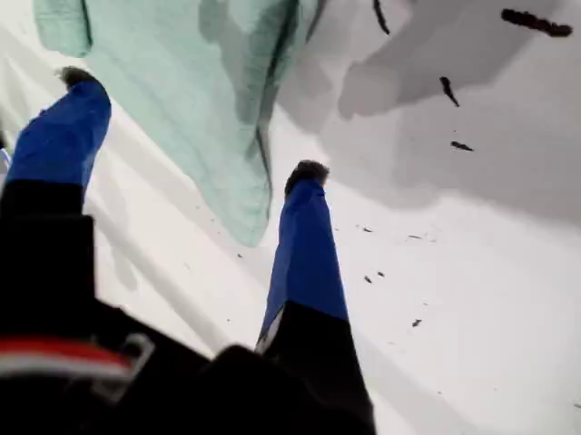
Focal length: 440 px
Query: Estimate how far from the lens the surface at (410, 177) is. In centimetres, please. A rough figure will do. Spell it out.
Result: sixteen centimetres
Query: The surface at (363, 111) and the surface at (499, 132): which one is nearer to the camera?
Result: the surface at (499, 132)
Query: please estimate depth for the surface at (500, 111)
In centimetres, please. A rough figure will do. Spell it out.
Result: thirteen centimetres
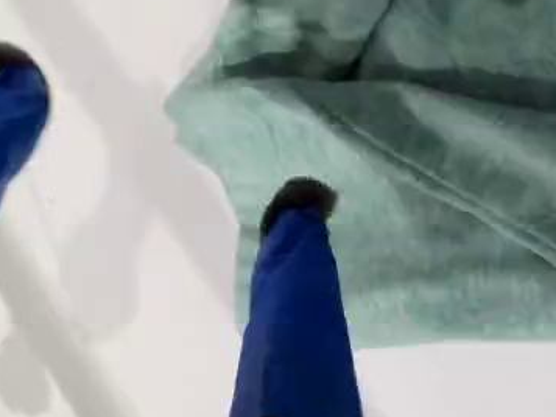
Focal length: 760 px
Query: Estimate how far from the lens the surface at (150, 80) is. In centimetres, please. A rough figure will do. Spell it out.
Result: twenty-eight centimetres
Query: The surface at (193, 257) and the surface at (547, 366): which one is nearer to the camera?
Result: the surface at (547, 366)
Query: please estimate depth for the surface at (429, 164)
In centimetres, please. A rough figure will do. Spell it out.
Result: twenty centimetres
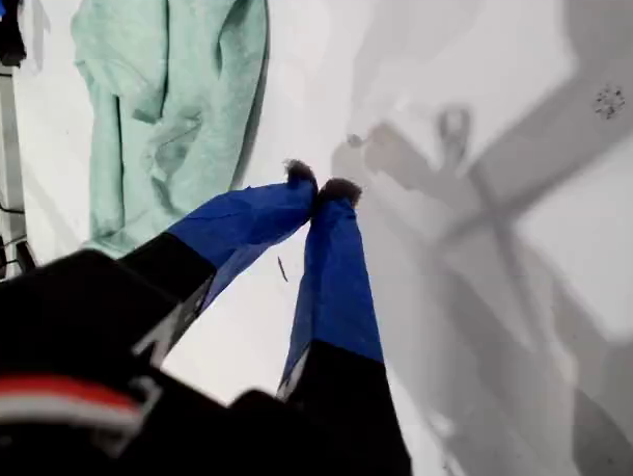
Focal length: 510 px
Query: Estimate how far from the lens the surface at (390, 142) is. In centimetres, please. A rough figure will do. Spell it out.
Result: nineteen centimetres
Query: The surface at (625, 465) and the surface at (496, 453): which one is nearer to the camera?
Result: the surface at (625, 465)
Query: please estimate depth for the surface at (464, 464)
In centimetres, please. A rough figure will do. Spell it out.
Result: nineteen centimetres
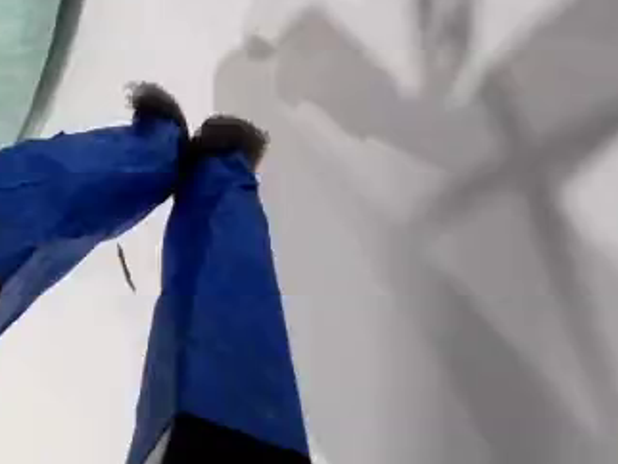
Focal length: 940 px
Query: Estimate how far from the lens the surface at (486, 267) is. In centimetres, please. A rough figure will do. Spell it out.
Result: seventeen centimetres
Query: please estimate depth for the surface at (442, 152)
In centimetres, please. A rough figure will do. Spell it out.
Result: seventeen centimetres
